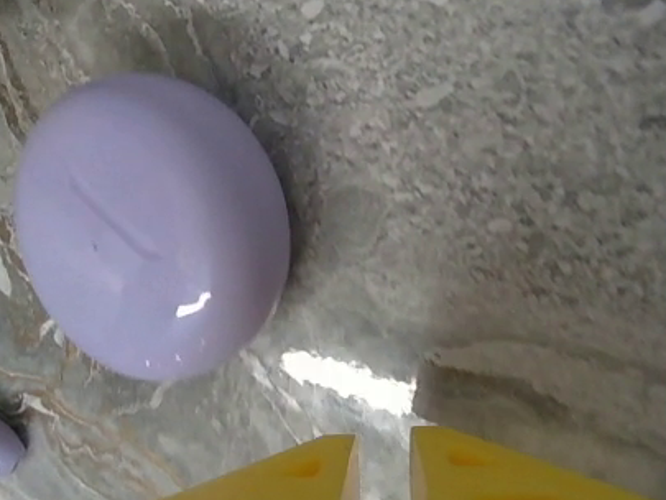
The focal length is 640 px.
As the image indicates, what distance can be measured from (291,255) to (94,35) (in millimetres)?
55

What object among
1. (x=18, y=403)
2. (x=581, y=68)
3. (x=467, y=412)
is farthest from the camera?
(x=18, y=403)

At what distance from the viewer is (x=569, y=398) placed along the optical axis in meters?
0.090

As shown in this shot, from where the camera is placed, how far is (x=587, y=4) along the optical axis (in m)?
0.076

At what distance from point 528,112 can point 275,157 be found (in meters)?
0.041

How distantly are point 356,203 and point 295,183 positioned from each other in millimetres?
11

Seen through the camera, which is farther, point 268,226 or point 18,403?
point 18,403

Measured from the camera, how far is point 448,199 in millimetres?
92

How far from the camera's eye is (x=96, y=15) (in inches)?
4.54

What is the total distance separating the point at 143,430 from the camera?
0.137 m

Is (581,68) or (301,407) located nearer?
(581,68)

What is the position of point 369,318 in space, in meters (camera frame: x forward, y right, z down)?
(0.103, 0.006, 0.011)

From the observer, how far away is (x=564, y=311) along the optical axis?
0.287 ft

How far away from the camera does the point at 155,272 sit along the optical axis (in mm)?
93

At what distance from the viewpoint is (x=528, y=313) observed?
3.55 inches

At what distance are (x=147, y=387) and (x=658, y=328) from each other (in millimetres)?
97

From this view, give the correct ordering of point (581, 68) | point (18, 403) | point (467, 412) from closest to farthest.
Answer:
1. point (581, 68)
2. point (467, 412)
3. point (18, 403)

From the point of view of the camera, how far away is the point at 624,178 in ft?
0.260

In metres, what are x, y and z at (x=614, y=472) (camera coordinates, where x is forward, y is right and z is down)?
(0.090, 0.040, 0.032)

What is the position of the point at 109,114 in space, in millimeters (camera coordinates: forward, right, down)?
(93, -32, -20)

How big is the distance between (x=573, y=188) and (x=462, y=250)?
0.018 m

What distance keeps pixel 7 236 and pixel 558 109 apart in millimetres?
118
